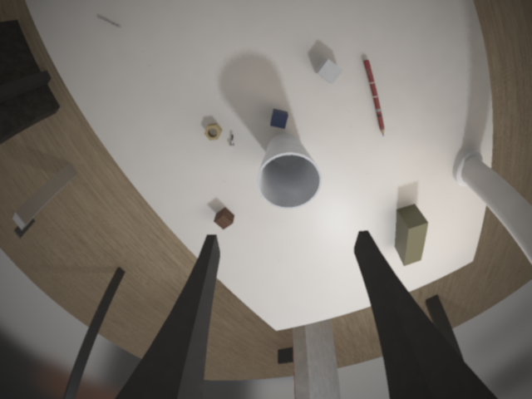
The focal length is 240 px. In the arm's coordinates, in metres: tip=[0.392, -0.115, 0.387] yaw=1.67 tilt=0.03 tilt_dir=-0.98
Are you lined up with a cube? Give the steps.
Cube: pixel (278, 118)
Spot straight below the gripper: (276, 107)
Gap right in the picture ≈ 0.003 m
Gap up in the picture ≈ -0.011 m
Picture right, in the arm's axes = (cos(yaw), sin(yaw)) = (cos(1.67), sin(1.67)) = (-0.099, 0.995)
Picture up, in the arm's axes = (-sin(yaw), cos(yaw)) = (-0.995, -0.099)
Move = gap right × picture right + gap up × picture up = 0.003 × (-0.099, 0.995) + (-0.011) × (-0.995, -0.099) = (0.011, 0.004) m
Target = tip + move = (0.392, -0.115) + (0.011, 0.004) = (0.403, -0.111) m
Distance to move = √(0.011² + 0.004²) = 0.012 m
Lined up (within 0.02 m)? 0.012 < 0.02, so yes
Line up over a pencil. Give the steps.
Pencil: pixel (374, 95)
Spot straight below the gripper: (276, 107)
Gap right in the picture ≈ 0.161 m
Gap up in the picture ≈ 0.033 m
Picture right, in the arm's axes = (cos(yaw), sin(yaw)) = (cos(1.67), sin(1.67)) = (-0.099, 0.995)
Picture up, in the arm's axes = (-sin(yaw), cos(yaw)) = (-0.995, -0.099)
Move = gap right × picture right + gap up × picture up = 0.161 × (-0.099, 0.995) + 0.033 × (-0.995, -0.099) = (-0.049, 0.157) m
Target = tip + move = (0.392, -0.115) + (-0.049, 0.157) = (0.343, 0.042) m
Distance to move = √((-0.049)² + 0.157²) = 0.164 m
Lined up to begin with (within 0.02 m)? 0.164 ≥ 0.02, so no
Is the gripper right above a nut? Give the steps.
Nut: pixel (210, 135)
Spot straight below the gripper: (276, 107)
Gap right in the picture ≈ -0.113 m
Gap up in the picture ≈ -0.043 m
Picture right, in the arm's axes = (cos(yaw), sin(yaw)) = (cos(1.67), sin(1.67)) = (-0.099, 0.995)
Picture up, in the arm's axes = (-sin(yaw), cos(yaw)) = (-0.995, -0.099)
Move = gap right × picture right + gap up × picture up = -0.113 × (-0.099, 0.995) + (-0.043) × (-0.995, -0.099) = (0.054, -0.108) m
Target = tip + move = (0.392, -0.115) + (0.054, -0.108) = (0.446, -0.223) m
Distance to move = √(0.054² + (-0.108)²) = 0.121 m
Lined up (within 0.02 m)? 0.121 ≥ 0.02, so no
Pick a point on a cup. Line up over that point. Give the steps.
Cup: pixel (288, 174)
Spot straight below the gripper: (276, 107)
Gap right in the picture ≈ 0.019 m
Gap up in the picture ≈ -0.106 m
Picture right, in the arm's axes = (cos(yaw), sin(yaw)) = (cos(1.67), sin(1.67)) = (-0.099, 0.995)
Picture up, in the arm's axes = (-sin(yaw), cos(yaw)) = (-0.995, -0.099)
Move = gap right × picture right + gap up × picture up = 0.019 × (-0.099, 0.995) + (-0.106) × (-0.995, -0.099) = (0.104, 0.029) m
Target = tip + move = (0.392, -0.115) + (0.104, 0.029) = (0.496, -0.086) m
Distance to move = √(0.104² + 0.029²) = 0.108 m
Lined up to begin with (within 0.02 m)? 0.108 ≥ 0.02, so no
